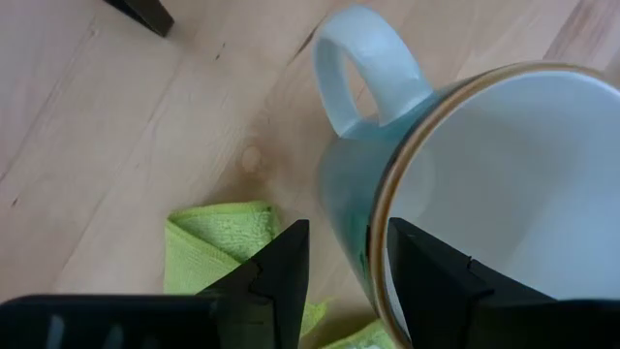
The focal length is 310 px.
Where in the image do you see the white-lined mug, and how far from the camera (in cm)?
(484, 203), 14.3 cm

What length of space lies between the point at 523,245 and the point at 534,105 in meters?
0.059

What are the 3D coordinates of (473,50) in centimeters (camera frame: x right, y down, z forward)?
(10.5, -8.3, 20.3)

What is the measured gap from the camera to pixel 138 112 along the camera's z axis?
169mm

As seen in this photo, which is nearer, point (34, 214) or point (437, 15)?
point (34, 214)

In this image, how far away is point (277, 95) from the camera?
0.182m

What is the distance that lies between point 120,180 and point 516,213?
0.647 feet

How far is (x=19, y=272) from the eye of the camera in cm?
16.8

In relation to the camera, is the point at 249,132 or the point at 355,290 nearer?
the point at 249,132

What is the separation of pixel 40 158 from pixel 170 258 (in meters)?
0.085

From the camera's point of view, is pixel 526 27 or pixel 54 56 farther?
pixel 526 27

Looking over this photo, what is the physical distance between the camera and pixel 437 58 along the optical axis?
19.9 centimetres

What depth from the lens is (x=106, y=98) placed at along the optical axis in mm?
165

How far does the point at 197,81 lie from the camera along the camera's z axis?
0.173 m

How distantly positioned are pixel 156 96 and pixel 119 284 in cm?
11.0

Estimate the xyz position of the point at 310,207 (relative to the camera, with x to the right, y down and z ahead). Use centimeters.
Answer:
(-0.1, 1.9, 19.6)

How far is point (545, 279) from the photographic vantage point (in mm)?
122

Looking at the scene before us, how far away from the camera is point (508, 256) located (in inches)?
5.19
